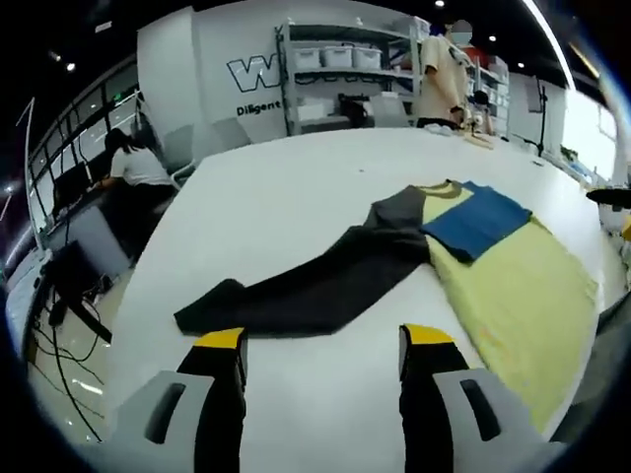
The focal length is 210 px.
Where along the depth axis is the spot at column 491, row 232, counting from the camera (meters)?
0.248
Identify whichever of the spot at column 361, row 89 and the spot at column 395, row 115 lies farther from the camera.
spot at column 361, row 89
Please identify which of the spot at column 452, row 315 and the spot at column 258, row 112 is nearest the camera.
spot at column 452, row 315
